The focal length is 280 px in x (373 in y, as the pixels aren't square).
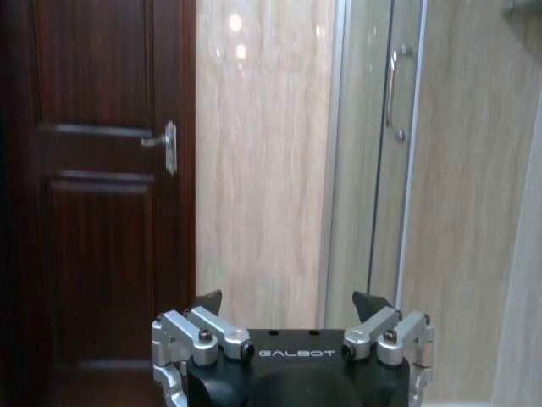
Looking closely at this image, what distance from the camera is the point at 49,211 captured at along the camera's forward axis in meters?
1.087

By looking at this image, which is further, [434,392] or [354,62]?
[434,392]

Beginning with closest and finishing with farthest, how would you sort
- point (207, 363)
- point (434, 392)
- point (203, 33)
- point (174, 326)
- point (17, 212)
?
point (207, 363) → point (174, 326) → point (203, 33) → point (17, 212) → point (434, 392)

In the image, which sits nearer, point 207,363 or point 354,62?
point 207,363

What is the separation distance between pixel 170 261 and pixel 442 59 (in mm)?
1243

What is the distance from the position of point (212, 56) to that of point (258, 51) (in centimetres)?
16.7

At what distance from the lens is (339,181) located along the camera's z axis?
1020mm

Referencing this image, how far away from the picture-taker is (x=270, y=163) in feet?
3.402

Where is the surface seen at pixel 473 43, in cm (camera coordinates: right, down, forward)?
(79.2, -47.2, 106.2)

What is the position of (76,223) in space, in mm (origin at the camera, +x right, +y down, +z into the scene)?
(-778, 53, 1102)

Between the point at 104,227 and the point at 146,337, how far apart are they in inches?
15.43

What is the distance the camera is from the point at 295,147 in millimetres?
1037

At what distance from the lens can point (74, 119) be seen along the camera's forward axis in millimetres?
1054

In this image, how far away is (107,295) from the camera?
115.0cm

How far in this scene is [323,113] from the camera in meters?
1.031

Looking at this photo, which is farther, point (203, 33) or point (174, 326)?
point (203, 33)

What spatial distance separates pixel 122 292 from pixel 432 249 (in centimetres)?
130.6

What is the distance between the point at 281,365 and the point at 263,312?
1.018 meters

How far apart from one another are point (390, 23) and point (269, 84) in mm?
455

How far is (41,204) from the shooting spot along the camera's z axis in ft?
3.546

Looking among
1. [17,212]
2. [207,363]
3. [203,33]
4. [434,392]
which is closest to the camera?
[207,363]

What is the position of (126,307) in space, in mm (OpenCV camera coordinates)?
(-610, 323, 1162)

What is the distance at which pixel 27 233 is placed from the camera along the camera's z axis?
1090 mm
